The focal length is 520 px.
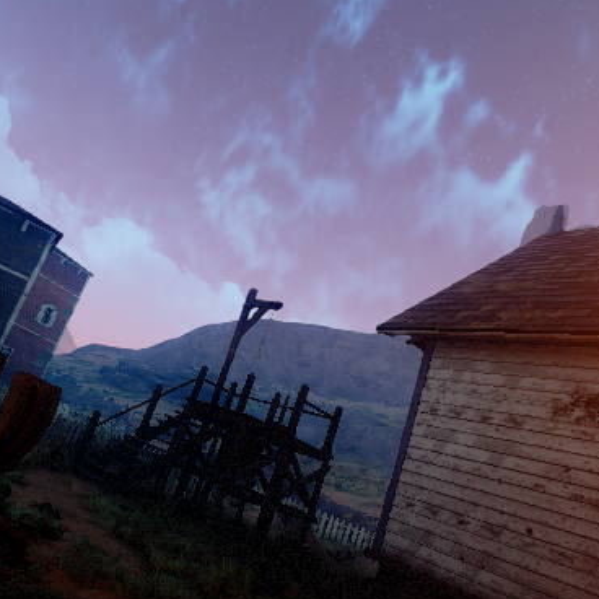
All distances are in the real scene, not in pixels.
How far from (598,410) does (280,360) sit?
69545 mm

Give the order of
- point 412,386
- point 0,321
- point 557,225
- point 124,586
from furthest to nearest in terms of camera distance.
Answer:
point 412,386 → point 0,321 → point 557,225 → point 124,586

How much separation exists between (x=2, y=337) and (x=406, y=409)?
5440cm

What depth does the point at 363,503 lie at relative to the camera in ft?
93.4

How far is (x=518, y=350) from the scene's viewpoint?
30.4 feet

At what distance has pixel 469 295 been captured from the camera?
11.5 m

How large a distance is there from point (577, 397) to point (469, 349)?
6.29 ft

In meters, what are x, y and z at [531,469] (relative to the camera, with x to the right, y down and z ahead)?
(3.32, 2.53, 8.26)

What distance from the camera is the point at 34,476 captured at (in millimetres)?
8656

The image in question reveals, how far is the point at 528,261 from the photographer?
13183 mm

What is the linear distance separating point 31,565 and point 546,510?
269 inches

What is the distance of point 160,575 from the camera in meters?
5.38

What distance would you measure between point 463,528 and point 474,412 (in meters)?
1.85

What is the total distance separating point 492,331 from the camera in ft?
30.0

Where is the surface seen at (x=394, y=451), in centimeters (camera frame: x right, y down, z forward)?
(803, 1366, 4792)

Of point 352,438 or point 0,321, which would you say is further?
point 352,438

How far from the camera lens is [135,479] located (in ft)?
34.5

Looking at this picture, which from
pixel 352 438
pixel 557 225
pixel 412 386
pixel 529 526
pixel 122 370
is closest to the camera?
pixel 529 526

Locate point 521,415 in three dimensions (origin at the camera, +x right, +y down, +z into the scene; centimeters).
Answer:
(336, 184, 873)

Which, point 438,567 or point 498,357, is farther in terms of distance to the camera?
point 498,357

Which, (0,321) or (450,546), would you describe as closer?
(450,546)

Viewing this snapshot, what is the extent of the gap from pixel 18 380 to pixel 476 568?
776 cm

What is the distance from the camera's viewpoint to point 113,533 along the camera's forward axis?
22.9 feet
